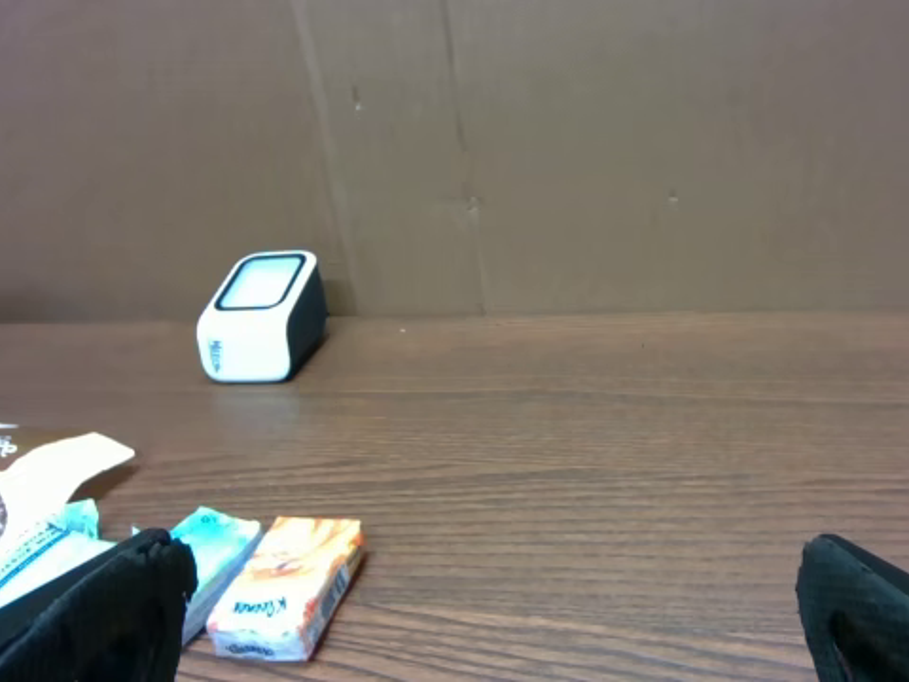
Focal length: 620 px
> lateral/vertical alignment correction for the packet seen at (273, 612)
Measure in metres.
0.111 metres to the left, then 0.167 metres down
> How far forward until the jaws are level with the packet seen at (273, 612)? Measure in metres.
0.137 metres
